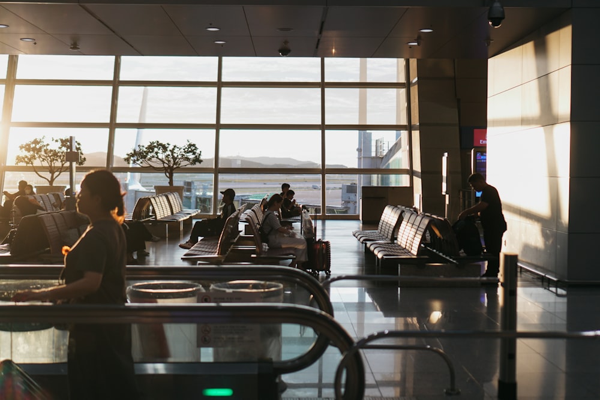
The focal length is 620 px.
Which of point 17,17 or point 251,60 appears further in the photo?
point 251,60

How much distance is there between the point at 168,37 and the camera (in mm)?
10242

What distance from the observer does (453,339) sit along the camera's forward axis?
567cm

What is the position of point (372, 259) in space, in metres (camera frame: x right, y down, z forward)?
(1.25, 1.03, 10.68)

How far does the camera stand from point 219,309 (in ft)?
9.29

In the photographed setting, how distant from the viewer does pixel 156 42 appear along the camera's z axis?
10.6m

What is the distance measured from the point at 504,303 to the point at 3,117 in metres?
19.5

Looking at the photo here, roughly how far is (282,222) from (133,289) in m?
9.10

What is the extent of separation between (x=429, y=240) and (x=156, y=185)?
411 inches

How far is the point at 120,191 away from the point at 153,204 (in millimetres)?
10450

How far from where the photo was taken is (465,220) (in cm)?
924

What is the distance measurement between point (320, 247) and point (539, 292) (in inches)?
114

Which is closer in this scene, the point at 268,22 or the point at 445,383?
the point at 445,383

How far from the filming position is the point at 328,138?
66.5ft

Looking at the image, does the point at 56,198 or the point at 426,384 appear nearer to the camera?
the point at 426,384

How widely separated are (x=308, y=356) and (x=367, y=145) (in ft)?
54.5

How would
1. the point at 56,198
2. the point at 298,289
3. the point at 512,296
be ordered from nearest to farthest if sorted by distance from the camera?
the point at 512,296, the point at 298,289, the point at 56,198

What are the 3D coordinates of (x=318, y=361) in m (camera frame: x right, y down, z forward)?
(0.14, 1.23, 4.70)

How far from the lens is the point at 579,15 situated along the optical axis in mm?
8203

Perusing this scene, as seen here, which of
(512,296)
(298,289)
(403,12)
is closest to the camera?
(512,296)

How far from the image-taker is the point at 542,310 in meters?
6.91

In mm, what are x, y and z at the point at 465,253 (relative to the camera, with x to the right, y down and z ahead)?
(2466, 803, 9203)

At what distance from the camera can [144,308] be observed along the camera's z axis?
2787 millimetres
